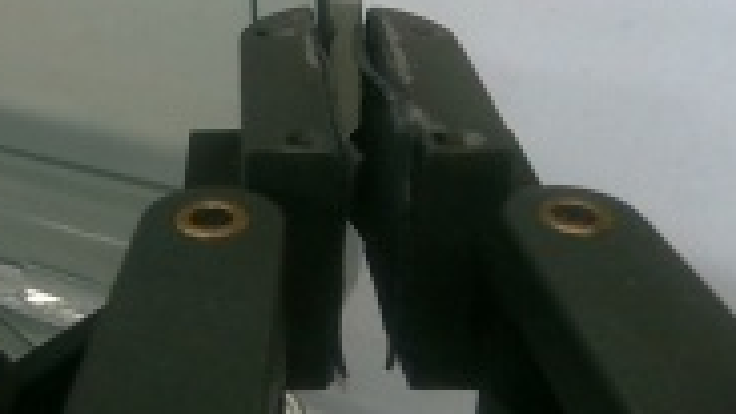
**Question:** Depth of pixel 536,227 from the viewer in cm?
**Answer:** 7.7 centimeters.

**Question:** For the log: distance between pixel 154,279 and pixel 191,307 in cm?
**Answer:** 0.5 centimeters.

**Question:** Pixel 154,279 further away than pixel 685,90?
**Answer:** No.

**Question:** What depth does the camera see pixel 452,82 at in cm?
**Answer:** 9.5 centimeters.

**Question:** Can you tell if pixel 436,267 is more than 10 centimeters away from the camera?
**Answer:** No.

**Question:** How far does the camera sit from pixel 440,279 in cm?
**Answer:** 8.4 centimeters.

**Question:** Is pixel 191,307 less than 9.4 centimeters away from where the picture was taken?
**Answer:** Yes.

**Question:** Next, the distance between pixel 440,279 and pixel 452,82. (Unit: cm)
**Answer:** 2.3 centimeters.

